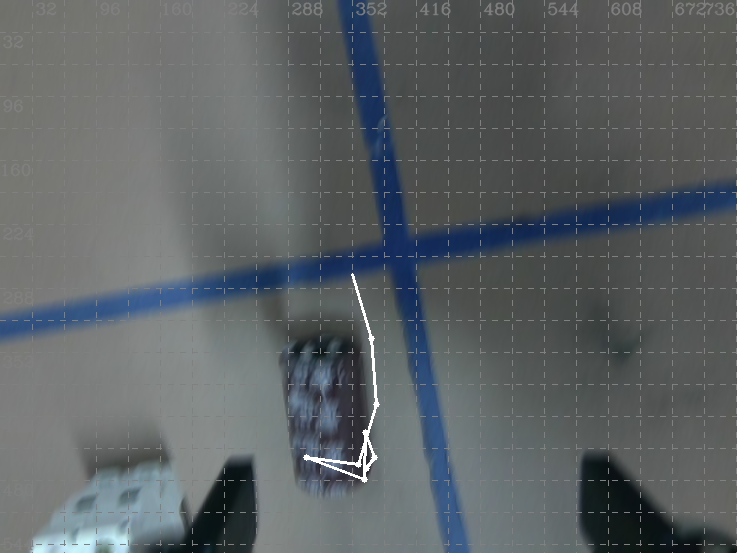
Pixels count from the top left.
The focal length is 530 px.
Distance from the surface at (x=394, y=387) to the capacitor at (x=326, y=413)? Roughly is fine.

roughly 4 cm

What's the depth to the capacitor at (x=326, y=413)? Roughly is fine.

roughly 19 cm

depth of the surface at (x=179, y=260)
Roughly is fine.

roughly 20 cm

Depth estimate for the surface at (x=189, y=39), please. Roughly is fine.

roughly 19 cm

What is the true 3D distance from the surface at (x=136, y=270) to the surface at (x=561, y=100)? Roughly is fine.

roughly 17 cm

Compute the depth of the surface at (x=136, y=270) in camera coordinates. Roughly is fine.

roughly 21 cm

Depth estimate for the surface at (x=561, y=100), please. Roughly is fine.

roughly 19 cm

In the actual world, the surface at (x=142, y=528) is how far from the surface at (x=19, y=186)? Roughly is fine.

roughly 14 cm

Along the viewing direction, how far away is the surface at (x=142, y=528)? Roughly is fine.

roughly 19 cm

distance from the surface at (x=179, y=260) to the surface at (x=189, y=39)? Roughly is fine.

roughly 8 cm

